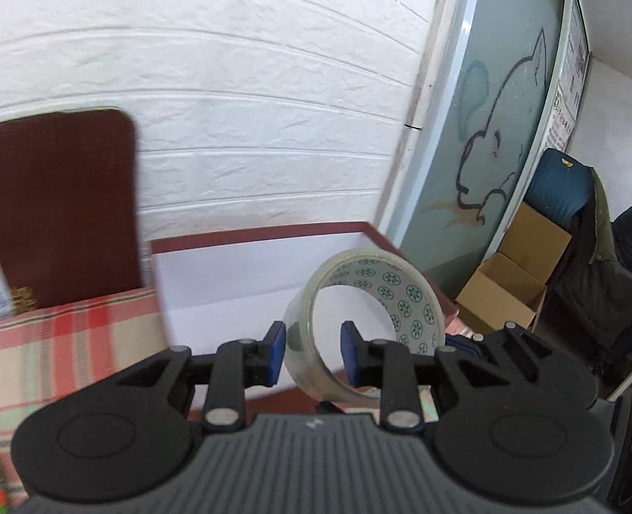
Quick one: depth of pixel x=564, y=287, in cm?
Its depth is about 114.3cm.

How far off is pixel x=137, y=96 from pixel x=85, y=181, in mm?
Somewhere around 111mm.

